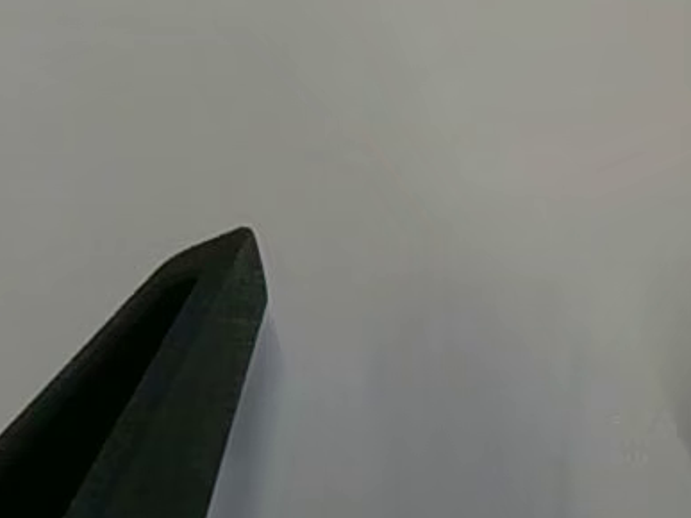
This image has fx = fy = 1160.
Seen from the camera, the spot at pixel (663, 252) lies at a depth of 0.17 m.
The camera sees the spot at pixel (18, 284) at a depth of 0.18 m.
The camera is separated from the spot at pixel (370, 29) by 0.20 m.
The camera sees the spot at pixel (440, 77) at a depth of 0.19 m.
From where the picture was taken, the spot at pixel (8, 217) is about 0.19 m away.
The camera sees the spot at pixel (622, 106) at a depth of 0.18 m.
